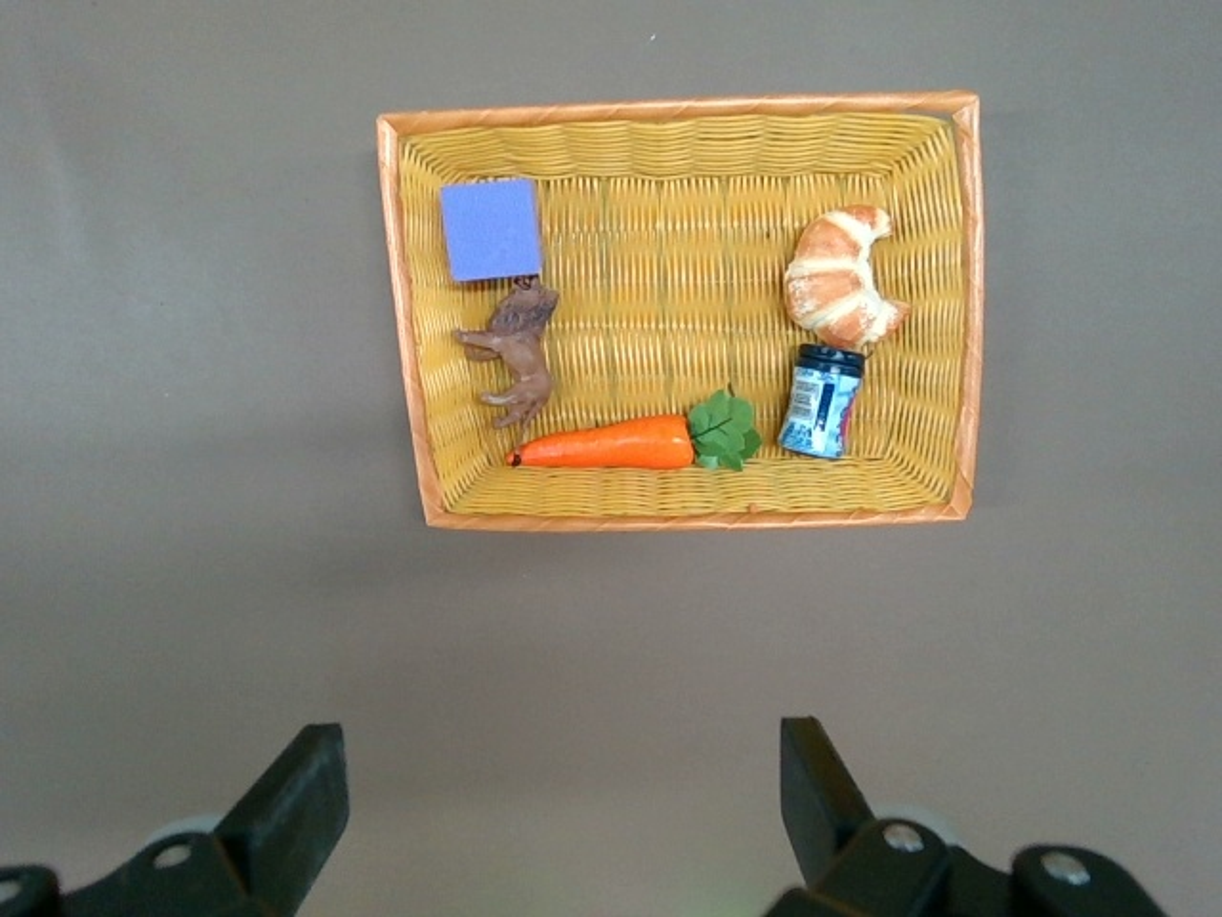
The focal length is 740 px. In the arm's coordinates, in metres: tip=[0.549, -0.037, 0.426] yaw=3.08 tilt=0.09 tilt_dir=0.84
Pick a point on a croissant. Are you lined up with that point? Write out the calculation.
Croissant: pixel (833, 300)
Going straight down, the gripper lands at: (626, 441)
Offset right in the image ≈ 0.146 m
Offset up in the image ≈ 0.100 m
Image right, in the arm's axes = (cos(yaw), sin(yaw)) = (cos(3.08), sin(3.08)) = (-0.998, 0.062)
Image up, in the arm's axes = (-sin(yaw), cos(yaw)) = (-0.062, -0.998)
Move = offset right * image right + offset up * image up = 0.146 * (-0.998, 0.062) + 0.100 * (-0.062, -0.998) = (-0.152, -0.091) m
Goal = tip + move = (0.549, -0.037) + (-0.152, -0.091) = (0.397, -0.128) m
Distance to move = sqrt((-0.152)^2 + (-0.091)^2) = 0.177 m
Lined up (within 0.02 m)? 0.177 >= 0.02, so no
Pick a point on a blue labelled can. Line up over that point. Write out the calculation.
Blue labelled can: pixel (821, 396)
Going straight down, the gripper lands at: (626, 441)
Offset right in the image ≈ 0.140 m
Offset up in the image ≈ 0.034 m
Image right, in the arm's axes = (cos(yaw), sin(yaw)) = (cos(3.08), sin(3.08)) = (-0.998, 0.062)
Image up, in the arm's axes = (-sin(yaw), cos(yaw)) = (-0.062, -0.998)
Move = offset right * image right + offset up * image up = 0.140 * (-0.998, 0.062) + 0.034 * (-0.062, -0.998) = (-0.142, -0.025) m
Goal = tip + move = (0.549, -0.037) + (-0.142, -0.025) = (0.407, -0.062) m
Distance to move = sqrt((-0.142)^2 + (-0.025)^2) = 0.144 m
Lined up to begin with (within 0.02 m)? 0.144 >= 0.02, so no
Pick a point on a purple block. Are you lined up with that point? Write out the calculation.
Purple block: pixel (489, 218)
Going straight down, the gripper lands at: (626, 441)
Offset right in the image ≈ -0.085 m
Offset up in the image ≈ 0.156 m
Image right, in the arm's axes = (cos(yaw), sin(yaw)) = (cos(3.08), sin(3.08)) = (-0.998, 0.062)
Image up, in the arm's axes = (-sin(yaw), cos(yaw)) = (-0.062, -0.998)
Move = offset right * image right + offset up * image up = -0.085 * (-0.998, 0.062) + 0.156 * (-0.062, -0.998) = (0.075, -0.161) m
Goal = tip + move = (0.549, -0.037) + (0.075, -0.161) = (0.624, -0.198) m
Distance to move = sqrt(0.075^2 + (-0.161)^2) = 0.178 m
Lined up (within 0.02 m)? 0.178 >= 0.02, so no
